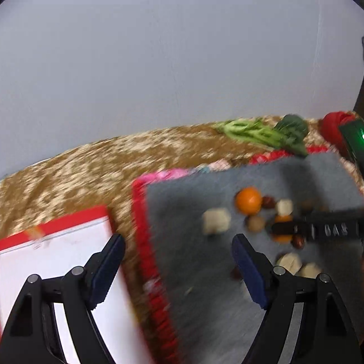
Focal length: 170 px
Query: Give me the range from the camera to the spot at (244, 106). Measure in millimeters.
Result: ~334 millimeters
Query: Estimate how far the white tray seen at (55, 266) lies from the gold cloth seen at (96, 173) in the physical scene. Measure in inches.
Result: ~6.1 inches
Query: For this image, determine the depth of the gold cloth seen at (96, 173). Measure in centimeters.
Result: ~25.2 centimeters
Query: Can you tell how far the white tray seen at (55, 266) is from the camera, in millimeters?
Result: ~163 millimeters
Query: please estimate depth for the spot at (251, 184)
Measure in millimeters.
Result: ~253 millimeters
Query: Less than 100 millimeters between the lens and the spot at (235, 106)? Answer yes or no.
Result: no
